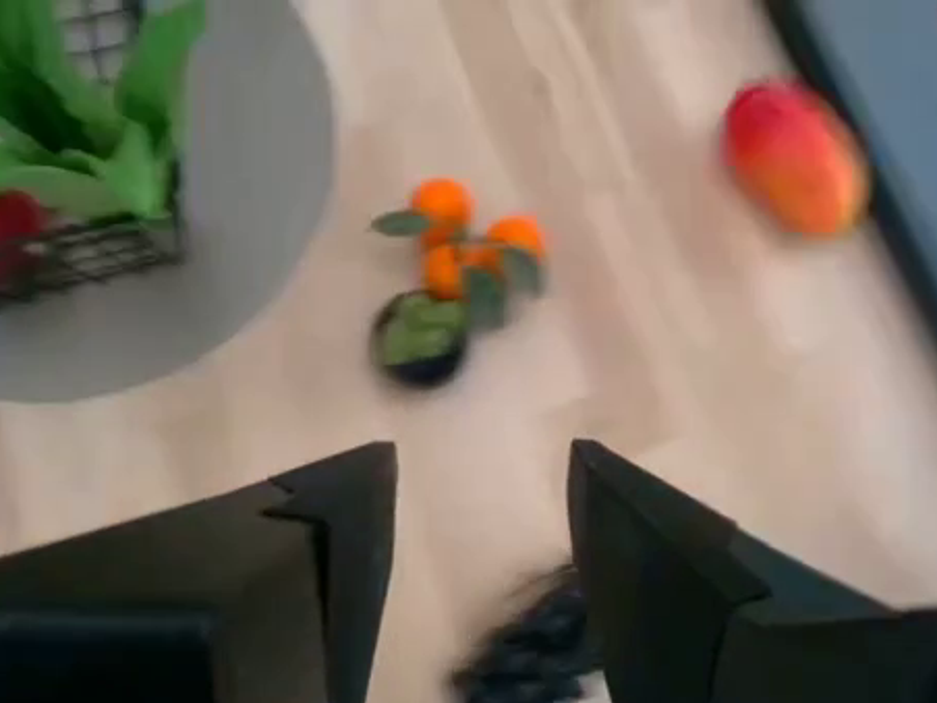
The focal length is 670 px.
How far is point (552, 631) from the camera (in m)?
0.375
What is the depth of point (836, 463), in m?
0.445
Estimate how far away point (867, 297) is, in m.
0.470
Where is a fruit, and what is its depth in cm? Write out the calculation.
Location: (788, 144)
Edges: (736, 96), (858, 218)
Size in the image = √((858 − 736)² + (218 − 96)²) = 173 px
Actual size ≈ 11.5 cm
Depth = focal length × actual size ÷ size in the image = 670 × 11.5 ÷ 173 = 44.5 cm
